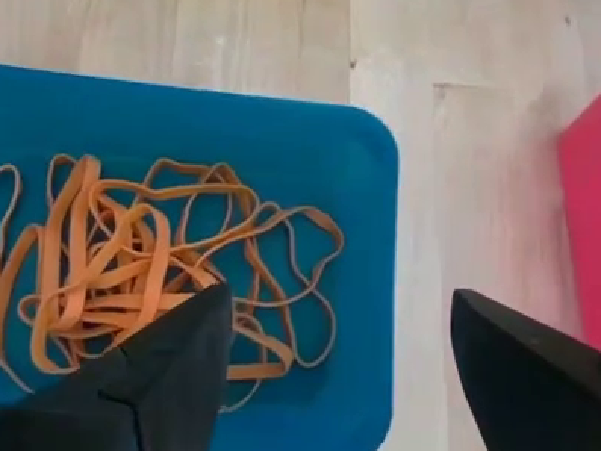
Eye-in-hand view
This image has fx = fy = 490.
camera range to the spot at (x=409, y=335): 0.232 m.
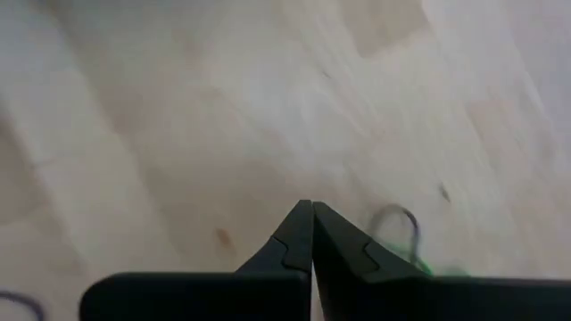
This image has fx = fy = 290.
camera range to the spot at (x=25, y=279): 0.151 m.
